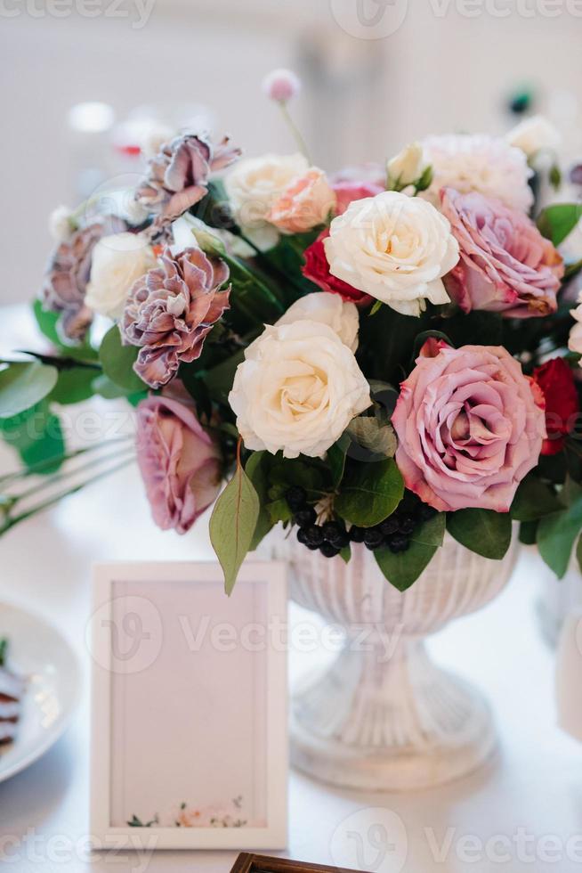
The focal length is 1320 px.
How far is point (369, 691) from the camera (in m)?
0.831
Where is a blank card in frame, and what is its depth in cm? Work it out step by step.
Position in the image: (189, 705)
Edge pixels: (184, 564), (192, 847)
Span in the image = sqrt((192 - 184)**2 + (847 - 564)**2) = 283 px
Physical span ~ 16.2 cm
Depth = focal length * physical span / span in the image = 1320 * 16.2 / 283 = 75.6 cm
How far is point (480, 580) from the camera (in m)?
0.776
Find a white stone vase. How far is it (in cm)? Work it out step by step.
Position in the image: (399, 688)
Edge pixels: (379, 789), (447, 534)
Span in the image = sqrt((447 - 379)**2 + (789 - 534)**2) = 264 px
Physical span ~ 16.3 cm
Depth = focal length * physical span / span in the image = 1320 * 16.3 / 264 = 81.5 cm
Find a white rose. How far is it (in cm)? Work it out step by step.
Position in the image: (296, 390)
Edge pixels: (248, 447), (341, 340)
Span in the image = sqrt((341 - 248)**2 + (447 - 340)**2) = 142 px
Physical span ~ 7.1 cm
Depth = focal length * physical span / span in the image = 1320 * 7.1 / 142 = 66.0 cm
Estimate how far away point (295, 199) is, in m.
0.720
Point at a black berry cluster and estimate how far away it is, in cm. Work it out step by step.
Position in the image: (367, 535)
Edge pixels: (294, 521), (429, 518)
Span in the image = sqrt((429 - 294)**2 + (521 - 518)**2) = 135 px
Physical span ~ 7.3 cm
Depth = focal length * physical span / span in the image = 1320 * 7.3 / 135 = 71.4 cm
